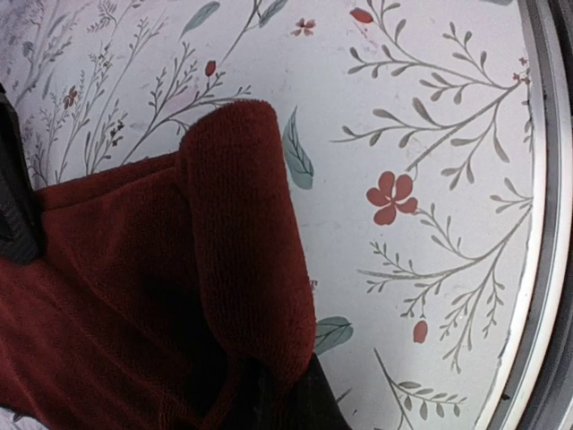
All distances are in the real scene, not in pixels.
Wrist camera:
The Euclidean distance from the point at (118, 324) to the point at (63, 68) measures 16.9 centimeters.
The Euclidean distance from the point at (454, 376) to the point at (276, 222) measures 8.9 centimeters.
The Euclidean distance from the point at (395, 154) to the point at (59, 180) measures 17.1 centimeters.
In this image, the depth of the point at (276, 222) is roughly 7.9 centimeters.
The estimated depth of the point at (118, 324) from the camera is 10.7 centimeters.
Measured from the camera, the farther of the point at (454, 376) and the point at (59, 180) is the point at (59, 180).
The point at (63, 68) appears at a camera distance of 15.2 centimeters.
